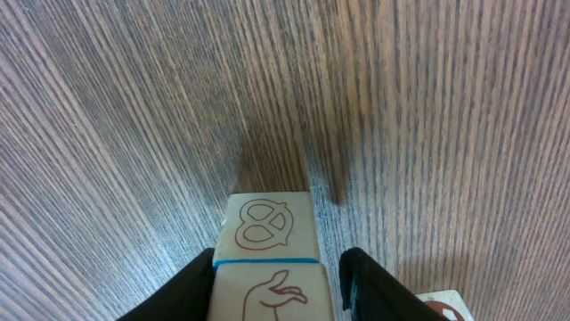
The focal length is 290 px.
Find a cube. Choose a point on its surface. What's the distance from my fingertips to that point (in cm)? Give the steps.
Where the fingertips would meet: pixel (283, 263), depth ≈ 9.5 cm
Cube: pixel (264, 291), depth ≈ 6.8 cm
Ahead = object depth − fingertip depth = 6.8 − 9.5 = -2.7 cm
Right of the fingertips ≈ -0.4 cm
Down from the fingertips ≈ -0.3 cm
Straight-line distance = √(ahead² + right² + down²) = √((-2.7)² + (-0.4)² + (-0.3)²) = 2.7 cm
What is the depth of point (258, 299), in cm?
6.7
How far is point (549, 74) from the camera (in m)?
0.08
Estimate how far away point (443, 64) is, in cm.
8.2
